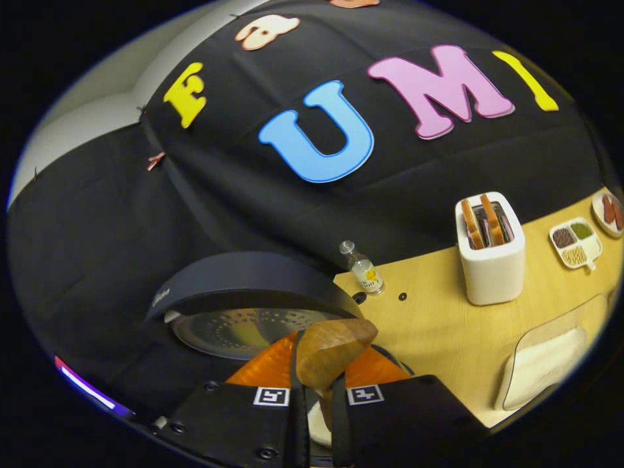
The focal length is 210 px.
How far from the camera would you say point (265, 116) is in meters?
0.552

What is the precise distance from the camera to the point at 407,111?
0.422 meters

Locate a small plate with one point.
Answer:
(610, 211)

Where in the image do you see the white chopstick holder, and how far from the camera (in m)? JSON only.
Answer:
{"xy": [491, 262], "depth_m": 0.260}

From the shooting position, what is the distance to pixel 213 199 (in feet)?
2.597

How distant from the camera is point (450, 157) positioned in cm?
44.7

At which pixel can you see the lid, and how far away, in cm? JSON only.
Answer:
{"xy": [249, 305], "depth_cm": 12.3}

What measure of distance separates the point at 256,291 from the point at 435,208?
0.606m

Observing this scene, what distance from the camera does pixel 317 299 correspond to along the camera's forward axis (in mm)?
124

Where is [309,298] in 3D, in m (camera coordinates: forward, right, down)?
(0.122, -0.002, 0.045)

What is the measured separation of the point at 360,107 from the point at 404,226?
43.0cm

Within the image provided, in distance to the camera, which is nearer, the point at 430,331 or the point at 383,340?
the point at 430,331

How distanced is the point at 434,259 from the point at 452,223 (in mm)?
147

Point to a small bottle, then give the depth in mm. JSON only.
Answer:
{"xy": [364, 272], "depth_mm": 549}

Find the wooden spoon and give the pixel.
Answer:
(331,343)

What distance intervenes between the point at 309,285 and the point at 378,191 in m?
0.528

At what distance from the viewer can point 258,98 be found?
0.519 metres

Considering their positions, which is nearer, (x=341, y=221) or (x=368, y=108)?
(x=368, y=108)

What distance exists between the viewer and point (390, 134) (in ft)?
1.571

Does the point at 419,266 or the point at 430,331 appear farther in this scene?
the point at 419,266

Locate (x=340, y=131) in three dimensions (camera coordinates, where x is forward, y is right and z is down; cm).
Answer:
(52.0, 8.1, -33.0)

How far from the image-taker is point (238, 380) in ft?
0.225
